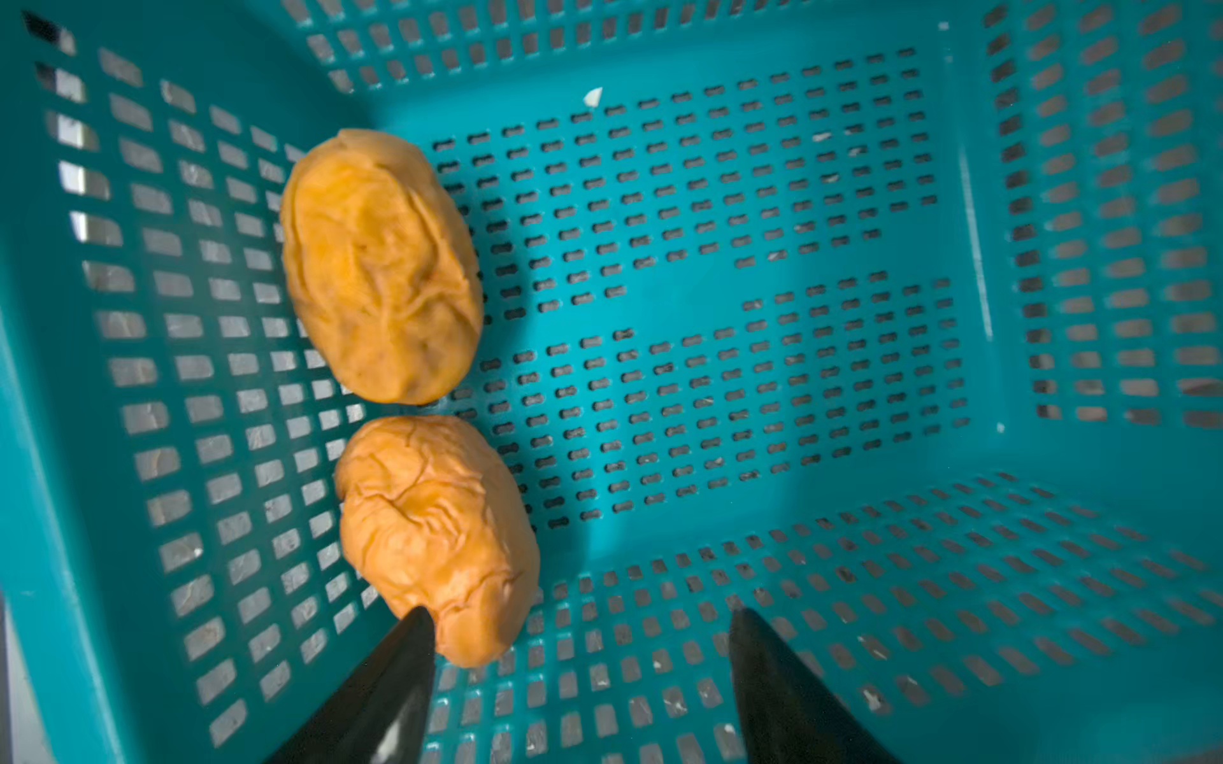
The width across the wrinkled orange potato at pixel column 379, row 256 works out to 64 mm.
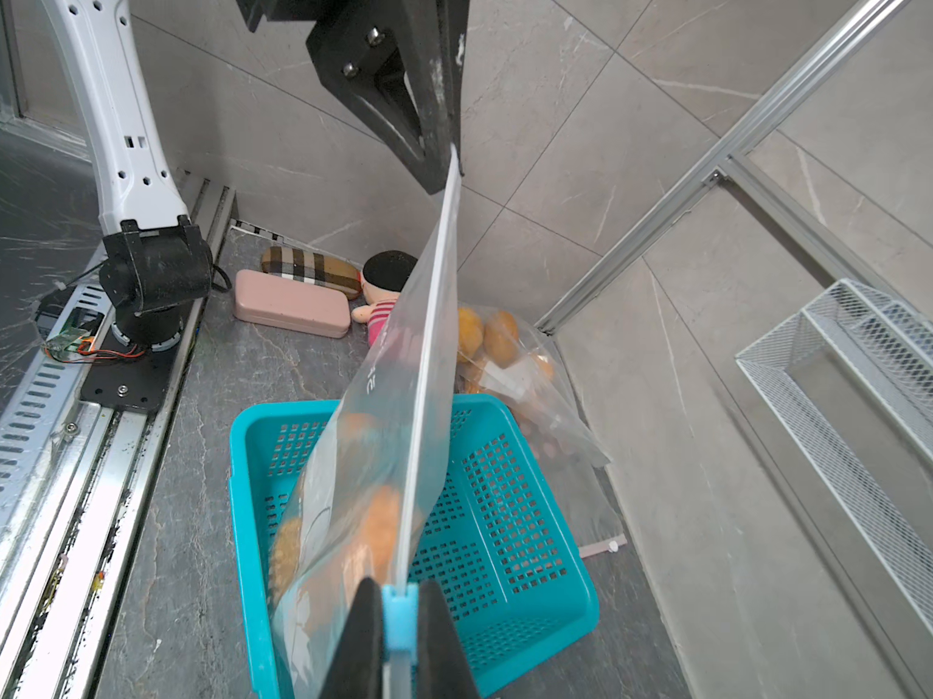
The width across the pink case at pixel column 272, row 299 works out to 71 mm.
